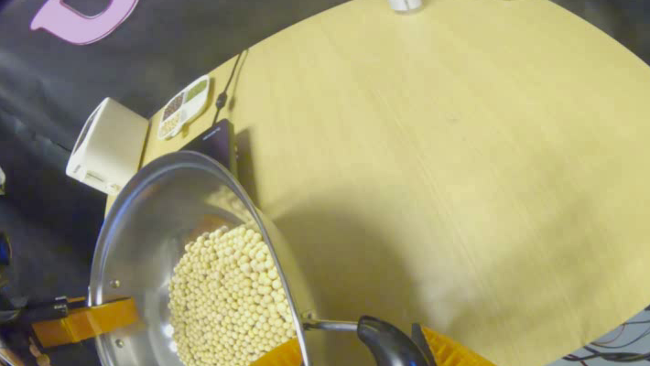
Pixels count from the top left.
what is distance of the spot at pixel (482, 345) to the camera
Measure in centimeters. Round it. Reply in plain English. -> That's 20 cm.
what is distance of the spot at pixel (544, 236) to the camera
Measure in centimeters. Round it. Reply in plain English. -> That's 22 cm.
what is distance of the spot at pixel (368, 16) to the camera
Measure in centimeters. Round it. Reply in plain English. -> That's 51 cm.
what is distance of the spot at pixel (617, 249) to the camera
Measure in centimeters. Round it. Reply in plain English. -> That's 17 cm.
